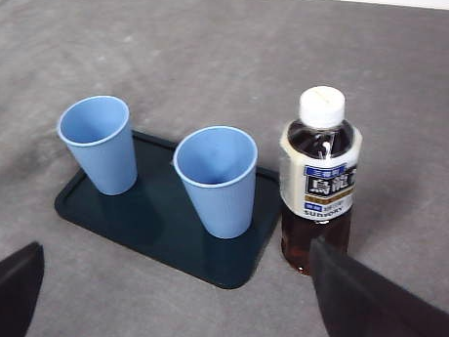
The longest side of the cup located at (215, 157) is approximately 12cm.
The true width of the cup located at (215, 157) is 7cm.
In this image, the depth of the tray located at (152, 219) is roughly 52cm.
